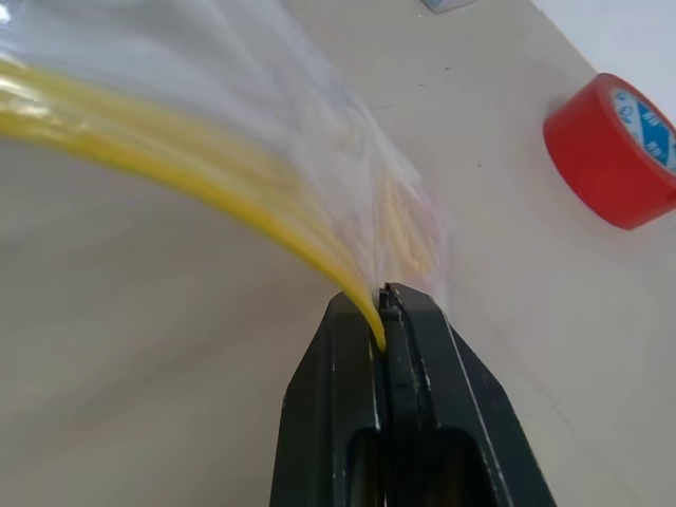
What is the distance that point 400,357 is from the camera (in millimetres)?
65

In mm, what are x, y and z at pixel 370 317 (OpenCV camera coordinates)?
(6, 10, 70)

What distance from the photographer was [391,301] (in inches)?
3.04

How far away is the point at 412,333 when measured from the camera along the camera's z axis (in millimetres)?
68

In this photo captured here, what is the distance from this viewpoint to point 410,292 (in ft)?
0.257

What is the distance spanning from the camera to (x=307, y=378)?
0.063 m

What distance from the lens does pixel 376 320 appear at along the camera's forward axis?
6.9cm

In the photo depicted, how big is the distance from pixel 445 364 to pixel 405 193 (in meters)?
0.117

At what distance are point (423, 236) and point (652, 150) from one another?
256 mm

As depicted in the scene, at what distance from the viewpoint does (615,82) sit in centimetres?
31.7

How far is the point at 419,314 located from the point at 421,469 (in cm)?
2.4

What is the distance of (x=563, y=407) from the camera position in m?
0.191

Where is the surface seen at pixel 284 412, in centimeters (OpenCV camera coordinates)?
(-0.7, 2.3, 6.1)

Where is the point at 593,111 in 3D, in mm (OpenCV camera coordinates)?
(186, -103, 295)

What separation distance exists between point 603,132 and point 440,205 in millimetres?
162

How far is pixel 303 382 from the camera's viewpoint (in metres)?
0.063
